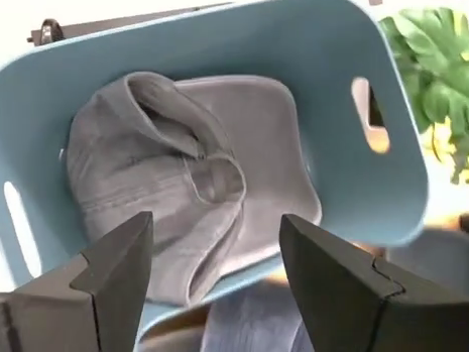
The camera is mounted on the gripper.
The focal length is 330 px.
1. Report the distance the grey hat located at (183, 191) lies ahead of the fingertips along the gripper's heading.
16.3 centimeters
2. Find the left/right offset of the grey hat located at (183, 191) relative to the tips of the gripper.
2.0 centimeters left
3. how far till the fingertips are even with the teal bin located at (393, 170)
14.3 centimeters
4. Find the left/right offset of the teal bin located at (393, 170) relative to the tips of the gripper.
14.5 centimeters right
